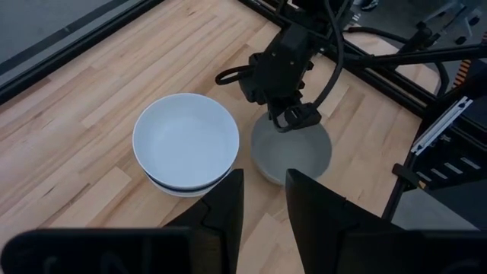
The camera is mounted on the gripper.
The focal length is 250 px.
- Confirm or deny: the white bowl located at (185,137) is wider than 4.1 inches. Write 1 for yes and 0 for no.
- 1
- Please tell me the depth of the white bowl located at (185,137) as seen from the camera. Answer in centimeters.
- It's roughly 40.1 centimeters from the lens.
